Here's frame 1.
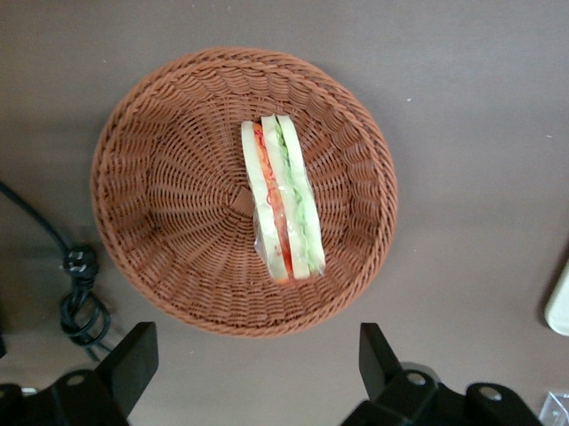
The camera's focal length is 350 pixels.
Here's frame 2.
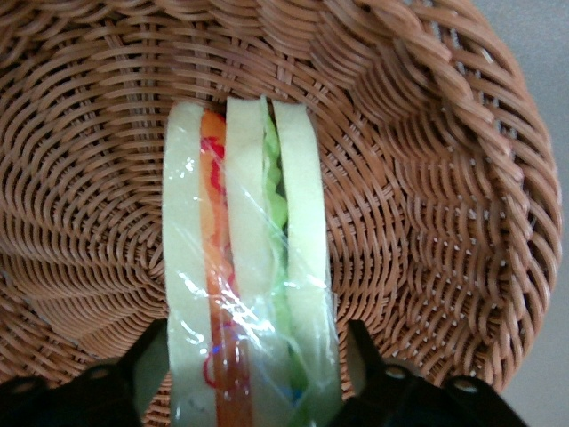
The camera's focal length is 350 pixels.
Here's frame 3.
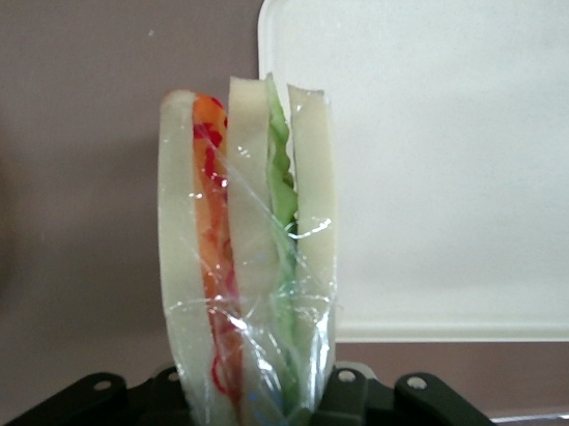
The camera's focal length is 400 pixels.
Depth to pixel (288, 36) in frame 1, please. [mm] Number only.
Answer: 321
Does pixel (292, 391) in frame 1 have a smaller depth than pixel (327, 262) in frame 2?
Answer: no
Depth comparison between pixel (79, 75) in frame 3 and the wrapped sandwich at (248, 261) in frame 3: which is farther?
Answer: pixel (79, 75) in frame 3
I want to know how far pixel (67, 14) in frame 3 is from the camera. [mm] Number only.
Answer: 264
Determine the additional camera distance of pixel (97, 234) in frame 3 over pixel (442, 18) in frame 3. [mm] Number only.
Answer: 62
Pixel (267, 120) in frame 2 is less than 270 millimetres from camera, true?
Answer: yes
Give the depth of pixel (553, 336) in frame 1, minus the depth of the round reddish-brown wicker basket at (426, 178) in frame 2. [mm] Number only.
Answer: 309
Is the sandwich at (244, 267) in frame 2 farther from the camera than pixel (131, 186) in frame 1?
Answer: no
